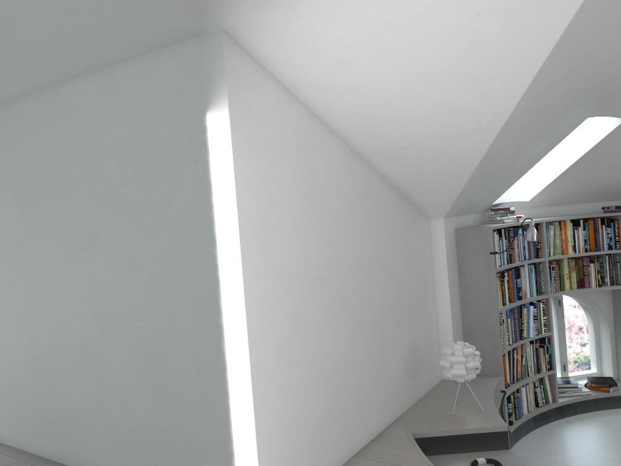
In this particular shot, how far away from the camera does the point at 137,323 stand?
3301 mm

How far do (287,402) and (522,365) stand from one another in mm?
3216

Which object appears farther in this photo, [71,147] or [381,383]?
[381,383]

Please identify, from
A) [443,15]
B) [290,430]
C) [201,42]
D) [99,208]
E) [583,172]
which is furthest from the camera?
[583,172]

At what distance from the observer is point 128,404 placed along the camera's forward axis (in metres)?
3.41

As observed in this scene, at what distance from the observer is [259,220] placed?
9.62 feet

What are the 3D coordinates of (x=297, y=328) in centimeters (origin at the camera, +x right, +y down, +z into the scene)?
(-8, 56, 318)

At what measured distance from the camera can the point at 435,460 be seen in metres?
3.84

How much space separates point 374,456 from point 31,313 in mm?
2636

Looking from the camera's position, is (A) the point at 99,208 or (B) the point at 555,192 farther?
(B) the point at 555,192

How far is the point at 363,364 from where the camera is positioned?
3.81m

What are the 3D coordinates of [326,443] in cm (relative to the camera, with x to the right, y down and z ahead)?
(10, 129, 338)

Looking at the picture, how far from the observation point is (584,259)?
5736mm

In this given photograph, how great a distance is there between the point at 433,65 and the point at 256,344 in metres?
1.73

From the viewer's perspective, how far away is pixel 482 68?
2.74 metres

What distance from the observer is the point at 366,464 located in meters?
3.50

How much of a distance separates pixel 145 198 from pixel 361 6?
1.63m

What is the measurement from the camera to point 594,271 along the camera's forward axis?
5.75 m

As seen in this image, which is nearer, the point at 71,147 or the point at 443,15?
the point at 443,15

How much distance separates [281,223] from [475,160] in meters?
1.51

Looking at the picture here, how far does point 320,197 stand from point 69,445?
8.09 ft

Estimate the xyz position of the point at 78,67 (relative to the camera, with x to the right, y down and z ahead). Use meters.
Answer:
(-1.44, -1.03, 3.33)

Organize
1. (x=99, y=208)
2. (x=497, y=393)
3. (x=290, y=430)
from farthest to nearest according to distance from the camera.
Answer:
1. (x=497, y=393)
2. (x=99, y=208)
3. (x=290, y=430)
